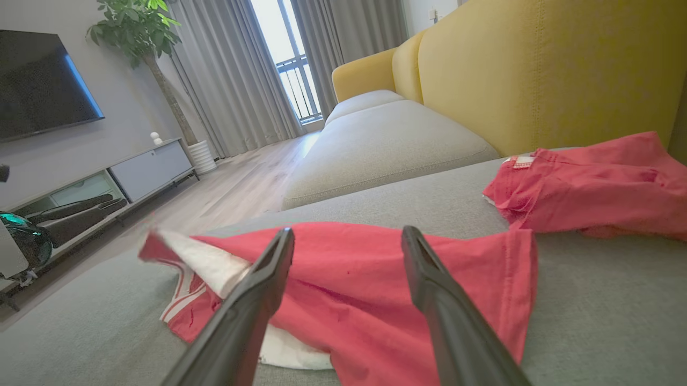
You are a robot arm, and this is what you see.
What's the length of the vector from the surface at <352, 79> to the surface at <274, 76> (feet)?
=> About 4.6ft.
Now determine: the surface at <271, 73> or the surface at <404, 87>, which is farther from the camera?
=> The surface at <271, 73>.
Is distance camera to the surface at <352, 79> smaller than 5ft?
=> No.
